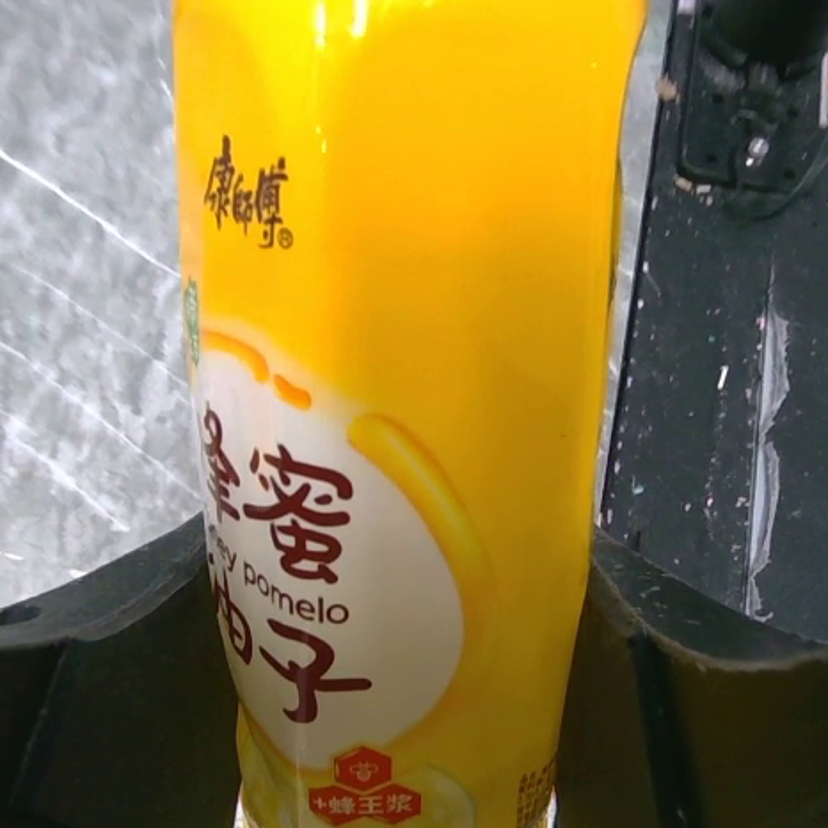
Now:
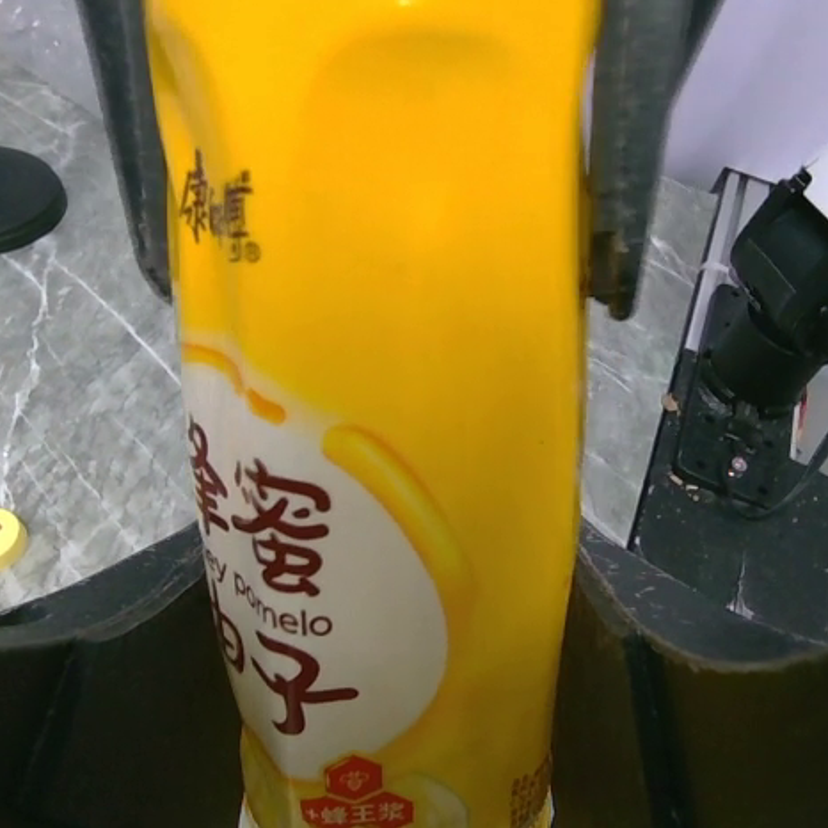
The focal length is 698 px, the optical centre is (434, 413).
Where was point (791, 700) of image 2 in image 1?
on the gripper
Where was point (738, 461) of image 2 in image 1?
[756, 143]
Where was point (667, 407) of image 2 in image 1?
[663, 95]
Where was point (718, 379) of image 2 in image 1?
[724, 41]
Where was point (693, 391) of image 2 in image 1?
[694, 66]
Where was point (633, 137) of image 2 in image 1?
moved
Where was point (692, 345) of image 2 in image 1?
[686, 6]
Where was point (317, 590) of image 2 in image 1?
moved
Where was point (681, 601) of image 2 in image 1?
on the gripper
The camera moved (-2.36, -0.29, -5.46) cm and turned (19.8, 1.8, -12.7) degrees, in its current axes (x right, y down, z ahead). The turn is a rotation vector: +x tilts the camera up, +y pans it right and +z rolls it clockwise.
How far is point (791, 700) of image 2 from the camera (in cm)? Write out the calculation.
Same point in image 1: it moves with the camera, so can't triangulate
Estimated depth ≈ 4.4 cm
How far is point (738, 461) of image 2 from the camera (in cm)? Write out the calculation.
Same point in image 1: (756, 143)
Lens distortion: small
Without the rotation = (756, 143) rotated by (-19.8, -1.8, 12.7) degrees = (736, 465)
Parallax in y = 465 - 461 = 4 px, too small to triangulate
Estimated depth ≈ 42.7 cm
